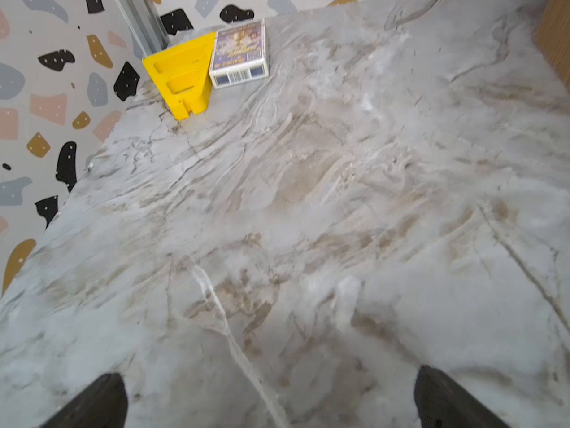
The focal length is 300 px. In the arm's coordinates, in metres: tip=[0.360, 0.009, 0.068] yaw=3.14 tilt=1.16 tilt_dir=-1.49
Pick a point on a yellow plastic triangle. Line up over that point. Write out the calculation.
Yellow plastic triangle: pixel (179, 66)
Going straight down, the gripper lands at: (297, 416)
Offset right in the image ≈ -0.109 m
Offset up in the image ≈ 0.311 m
Image right, in the arm's axes = (cos(yaw), sin(yaw)) = (cos(3.14), sin(3.14)) = (-1.000, 0.002)
Image up, in the arm's axes = (-sin(yaw), cos(yaw)) = (-0.002, -1.000)
Move = offset right * image right + offset up * image up = -0.109 * (-1.000, 0.002) + 0.311 * (-0.002, -1.000) = (0.108, -0.311) m
Target = tip + move = (0.360, 0.009) + (0.108, -0.311) = (0.468, -0.302) m
Length of the move = sqrt(0.108^2 + (-0.311)^2) = 0.329 m
Lined up before the move (within 0.02 m)? 0.329 >= 0.02, so no
